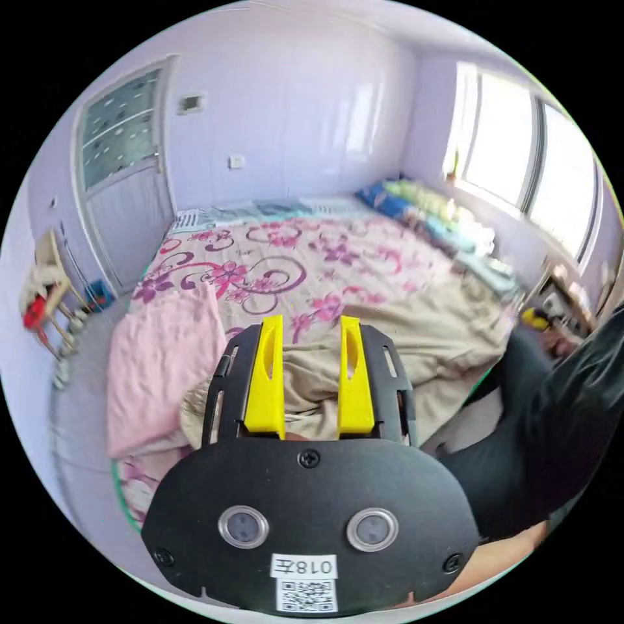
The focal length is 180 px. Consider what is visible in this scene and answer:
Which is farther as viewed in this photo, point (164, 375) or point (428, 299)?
point (428, 299)

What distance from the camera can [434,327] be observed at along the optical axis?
0.43 metres

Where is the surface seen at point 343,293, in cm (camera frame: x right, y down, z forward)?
(8.4, -6.6, 50.3)

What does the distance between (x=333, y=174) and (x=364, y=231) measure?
882mm

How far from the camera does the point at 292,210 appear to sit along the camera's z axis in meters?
1.02

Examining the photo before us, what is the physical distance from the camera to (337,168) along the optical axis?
1249 mm

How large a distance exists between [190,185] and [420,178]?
199.2 centimetres

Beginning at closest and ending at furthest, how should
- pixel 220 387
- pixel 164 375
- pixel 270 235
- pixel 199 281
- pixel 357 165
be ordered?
1. pixel 220 387
2. pixel 164 375
3. pixel 199 281
4. pixel 270 235
5. pixel 357 165

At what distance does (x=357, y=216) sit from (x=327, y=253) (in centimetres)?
64.1

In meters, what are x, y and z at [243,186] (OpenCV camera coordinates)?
(-0.526, -0.978, 1.101)

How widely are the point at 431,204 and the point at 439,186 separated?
47.8 cm

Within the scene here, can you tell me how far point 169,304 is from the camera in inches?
14.25

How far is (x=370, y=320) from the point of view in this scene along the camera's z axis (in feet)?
1.41

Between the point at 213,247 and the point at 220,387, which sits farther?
the point at 213,247

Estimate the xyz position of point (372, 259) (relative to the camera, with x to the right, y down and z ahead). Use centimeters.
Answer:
(23.1, -22.4, 67.1)

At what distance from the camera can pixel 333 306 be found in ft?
1.51

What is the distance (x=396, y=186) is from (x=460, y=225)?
66.9 cm

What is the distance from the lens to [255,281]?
1.643ft

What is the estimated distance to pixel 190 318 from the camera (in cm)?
34.6

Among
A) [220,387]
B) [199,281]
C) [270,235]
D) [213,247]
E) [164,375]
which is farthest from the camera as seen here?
[270,235]

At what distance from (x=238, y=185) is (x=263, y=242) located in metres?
0.87

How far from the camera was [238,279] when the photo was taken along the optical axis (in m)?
0.50

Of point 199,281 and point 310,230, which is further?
point 310,230
